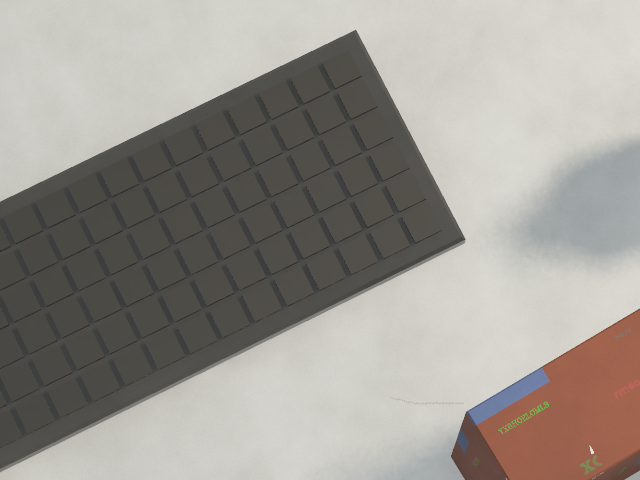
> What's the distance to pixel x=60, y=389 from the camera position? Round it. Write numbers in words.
One hundred forty-six centimetres.
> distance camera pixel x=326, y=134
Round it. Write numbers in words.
One hundred fifty centimetres.
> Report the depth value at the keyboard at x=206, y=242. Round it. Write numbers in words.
One hundred forty-eight centimetres.
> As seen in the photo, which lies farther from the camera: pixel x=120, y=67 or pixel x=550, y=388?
Pixel x=120, y=67.
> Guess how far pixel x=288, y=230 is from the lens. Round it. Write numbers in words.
One hundred forty-nine centimetres.
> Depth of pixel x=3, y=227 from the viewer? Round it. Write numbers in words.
One hundred forty-nine centimetres.
